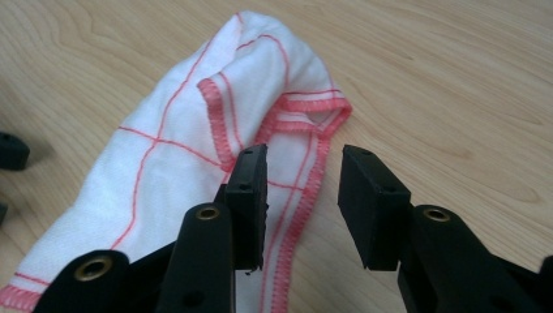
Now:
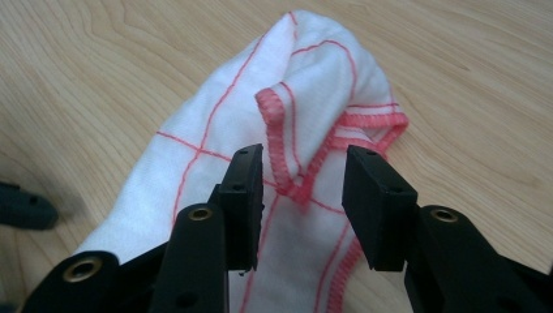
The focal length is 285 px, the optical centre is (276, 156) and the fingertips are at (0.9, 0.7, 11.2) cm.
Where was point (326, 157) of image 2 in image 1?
[270, 138]
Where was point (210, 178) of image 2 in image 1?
[165, 162]
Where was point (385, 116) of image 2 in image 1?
[326, 101]
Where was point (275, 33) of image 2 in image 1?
[225, 32]
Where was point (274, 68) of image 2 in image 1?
[223, 63]
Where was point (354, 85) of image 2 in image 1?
[287, 72]
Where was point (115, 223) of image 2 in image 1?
[79, 209]
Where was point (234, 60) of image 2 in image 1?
[189, 59]
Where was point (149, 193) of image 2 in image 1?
[110, 180]
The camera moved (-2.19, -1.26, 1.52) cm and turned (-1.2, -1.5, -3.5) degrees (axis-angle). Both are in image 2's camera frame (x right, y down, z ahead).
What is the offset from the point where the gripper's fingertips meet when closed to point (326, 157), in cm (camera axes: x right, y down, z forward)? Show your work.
In image 1: (270, 138)
Lens distortion: small
Without the rotation = (270, 138) rotated by (1.2, 1.5, 3.5) degrees = (279, 132)
Disparity in x = 279 - 326 = -47 px
Pixels from centre = 279 - 276 = 3 px
Depth = (focal length · move right - pixels from centre · move ahead) / disparity = (285 · (-2.19) - 3 · 1.52) / (-47) = (-624.15 - 4.56) / (-47) = -628.71 / (-47) = 13.4 cm
Right of the camera = (x - centre x) · depth / focal length = (326 - 276) · 13.4 / 285 = 2.4 cm
Down from the camera = (y - centre y) · depth / focal length = (157 - 156) · 13.4 / 285 = 0.0 cm
From the fingertips = (right, down, depth) - fingertips = (2.4, 0.0, 13.4) - (0.9, 0.7, 11.2) = (1.5, -0.7, 2.2) cm
Between the fingers? no
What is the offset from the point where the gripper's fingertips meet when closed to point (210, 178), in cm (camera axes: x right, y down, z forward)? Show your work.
In image 1: (165, 162)
Lens distortion: small
Without the rotation = (165, 162) rotated by (1.2, 1.5, 3.5) degrees = (174, 150)
Disparity in x = 174 - 210 = -36 px
Pixels from centre = 174 - 276 = -102 px
Depth = (focal length · move right - pixels from centre · move ahead) / disparity = (285 · (-2.19) - (-102) · 1.52) / (-36) = (-624.15 - (-155.04)) / (-36) = -469.11 / (-36) = 13.0 cm
Right of the camera = (x - centre x) · depth / focal length = (210 - 276) · 13.0 / 285 = -3.0 cm
Down from the camera = (y - centre y) · depth / focal length = (178 - 156) · 13.0 / 285 = 1.0 cm
From the fingertips = (right, down, depth) - fingertips = (-3.0, 1.0, 13.0) - (0.9, 0.7, 11.2) = (-3.9, 0.3, 1.8) cm
Between the fingers? no
